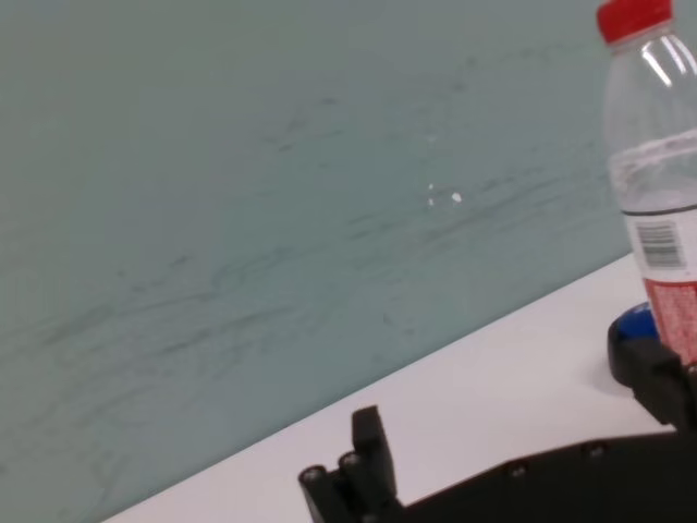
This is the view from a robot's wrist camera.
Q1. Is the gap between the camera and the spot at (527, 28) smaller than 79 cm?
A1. yep

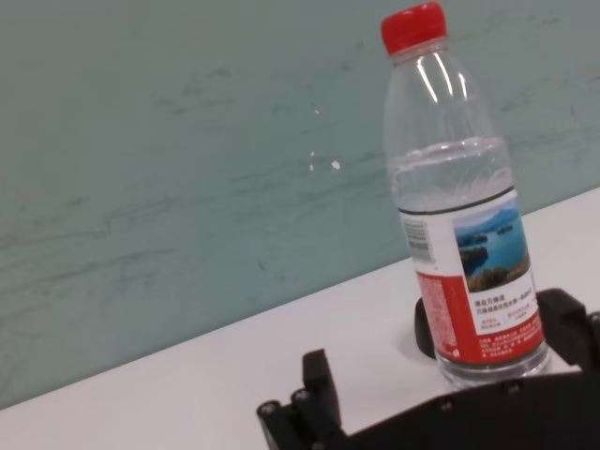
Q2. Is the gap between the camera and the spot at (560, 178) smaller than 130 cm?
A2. yep

